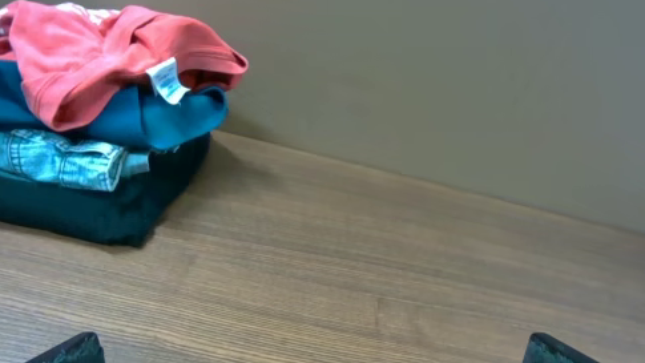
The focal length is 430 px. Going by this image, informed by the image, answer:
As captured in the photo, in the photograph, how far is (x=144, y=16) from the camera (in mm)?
418

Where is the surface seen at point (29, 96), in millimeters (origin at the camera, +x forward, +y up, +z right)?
(341, 68, -232)

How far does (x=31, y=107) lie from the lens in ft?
1.12

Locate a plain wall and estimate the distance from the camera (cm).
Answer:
(490, 68), 56.1 cm

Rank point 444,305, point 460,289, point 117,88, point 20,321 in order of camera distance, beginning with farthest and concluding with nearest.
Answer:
1. point 460,289
2. point 444,305
3. point 117,88
4. point 20,321

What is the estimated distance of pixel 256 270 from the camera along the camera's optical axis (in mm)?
374

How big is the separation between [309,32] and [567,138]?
38.1 centimetres

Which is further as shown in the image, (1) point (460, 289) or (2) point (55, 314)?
(1) point (460, 289)

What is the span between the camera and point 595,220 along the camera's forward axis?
661 millimetres

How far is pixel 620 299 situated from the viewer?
48.4 centimetres

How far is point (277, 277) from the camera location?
0.37m

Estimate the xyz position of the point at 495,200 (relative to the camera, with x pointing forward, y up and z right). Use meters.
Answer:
(0.644, -0.028, 0.257)

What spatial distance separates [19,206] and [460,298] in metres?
0.40

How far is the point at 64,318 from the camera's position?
0.28m

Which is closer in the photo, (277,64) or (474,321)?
(474,321)

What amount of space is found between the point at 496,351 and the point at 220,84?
14.55 inches

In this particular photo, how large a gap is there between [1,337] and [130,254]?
107mm

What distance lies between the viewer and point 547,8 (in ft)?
1.73
